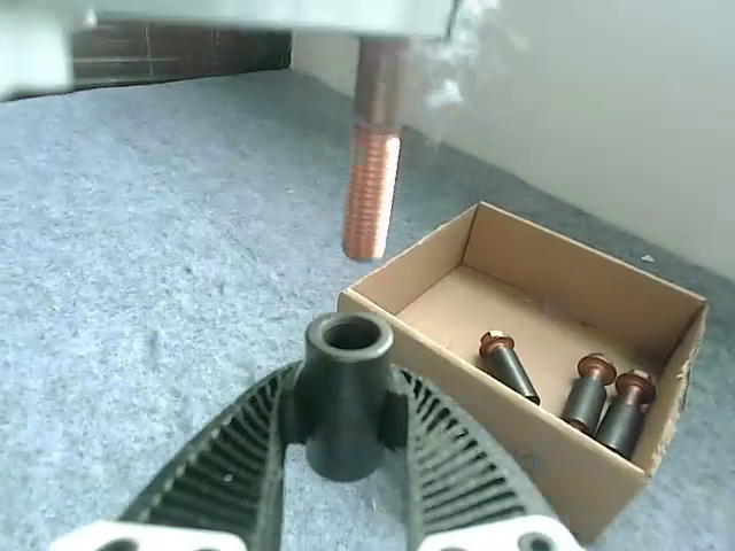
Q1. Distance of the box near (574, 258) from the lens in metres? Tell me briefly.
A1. It's about 0.329 metres away.

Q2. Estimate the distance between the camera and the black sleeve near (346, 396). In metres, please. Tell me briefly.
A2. 0.107 metres.

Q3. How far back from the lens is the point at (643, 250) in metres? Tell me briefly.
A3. Somewhere near 0.436 metres.

